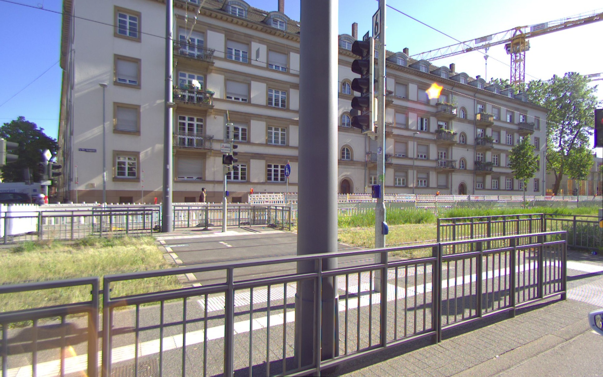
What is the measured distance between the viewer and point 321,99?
249cm

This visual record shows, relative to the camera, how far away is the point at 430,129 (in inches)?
1464

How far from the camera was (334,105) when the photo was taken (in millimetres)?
2561

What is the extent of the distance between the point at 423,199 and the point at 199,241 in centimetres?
1537

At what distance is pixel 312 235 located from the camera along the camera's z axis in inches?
427

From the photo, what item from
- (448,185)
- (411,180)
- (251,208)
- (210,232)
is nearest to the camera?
(210,232)

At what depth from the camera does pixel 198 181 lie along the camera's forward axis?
23.8 metres

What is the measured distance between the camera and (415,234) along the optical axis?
10799 millimetres

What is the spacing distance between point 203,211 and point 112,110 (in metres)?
13.4

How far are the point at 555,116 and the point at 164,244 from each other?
71308mm

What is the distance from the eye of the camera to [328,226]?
13310mm

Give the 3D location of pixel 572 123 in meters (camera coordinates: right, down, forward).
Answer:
(43.29, -10.40, 49.79)

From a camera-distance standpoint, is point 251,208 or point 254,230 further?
point 251,208

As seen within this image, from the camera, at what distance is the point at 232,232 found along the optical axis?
11.5 m

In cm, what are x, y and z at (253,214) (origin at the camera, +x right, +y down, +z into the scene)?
(-231, 104, 1422)

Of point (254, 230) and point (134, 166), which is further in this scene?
point (134, 166)

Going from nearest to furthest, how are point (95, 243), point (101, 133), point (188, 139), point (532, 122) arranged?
point (95, 243) → point (101, 133) → point (188, 139) → point (532, 122)

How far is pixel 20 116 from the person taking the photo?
45.6 m

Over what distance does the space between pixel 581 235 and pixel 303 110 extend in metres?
10.2

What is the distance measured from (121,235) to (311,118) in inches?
353

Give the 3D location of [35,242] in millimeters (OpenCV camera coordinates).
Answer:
(-7378, 1359, 8511)

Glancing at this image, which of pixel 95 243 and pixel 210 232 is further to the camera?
pixel 210 232

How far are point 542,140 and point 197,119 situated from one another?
179 ft
